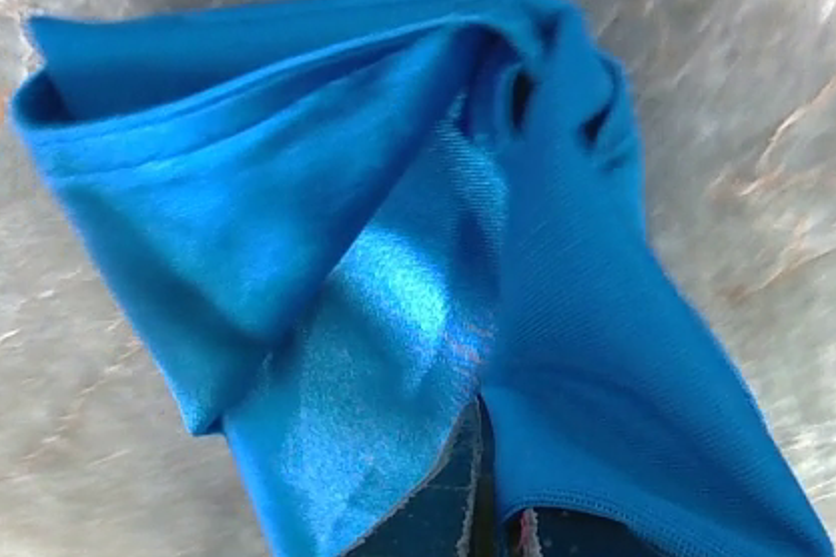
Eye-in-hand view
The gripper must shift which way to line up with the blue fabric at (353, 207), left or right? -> Left
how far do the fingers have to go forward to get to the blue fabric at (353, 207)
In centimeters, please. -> About 2.1 centimeters
